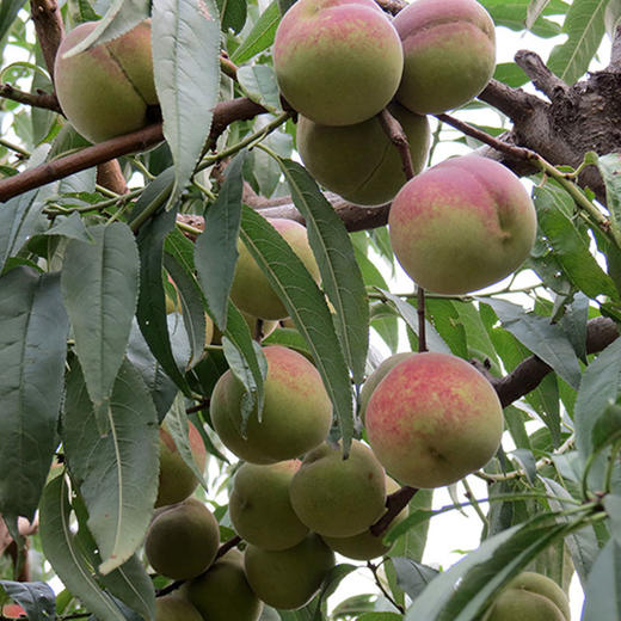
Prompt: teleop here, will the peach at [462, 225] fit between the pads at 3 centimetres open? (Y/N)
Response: N

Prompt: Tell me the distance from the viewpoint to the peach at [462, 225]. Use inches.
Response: 28.1 inches

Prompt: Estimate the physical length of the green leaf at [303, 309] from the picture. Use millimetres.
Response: 133 millimetres

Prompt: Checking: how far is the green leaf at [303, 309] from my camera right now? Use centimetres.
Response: 76.0 centimetres

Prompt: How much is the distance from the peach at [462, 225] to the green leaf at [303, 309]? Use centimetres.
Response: 9.8 centimetres

